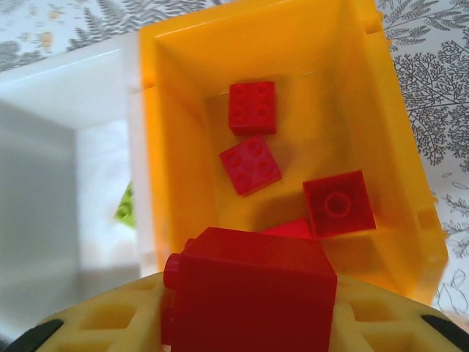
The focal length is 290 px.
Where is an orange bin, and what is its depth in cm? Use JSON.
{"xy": [342, 122], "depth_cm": 19.8}
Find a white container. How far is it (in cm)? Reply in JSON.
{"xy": [70, 106], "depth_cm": 20.8}
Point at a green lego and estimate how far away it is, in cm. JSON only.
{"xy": [124, 213], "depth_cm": 20.4}
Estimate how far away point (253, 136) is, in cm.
21.0
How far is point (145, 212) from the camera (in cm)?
14.0
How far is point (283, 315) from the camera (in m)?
0.062
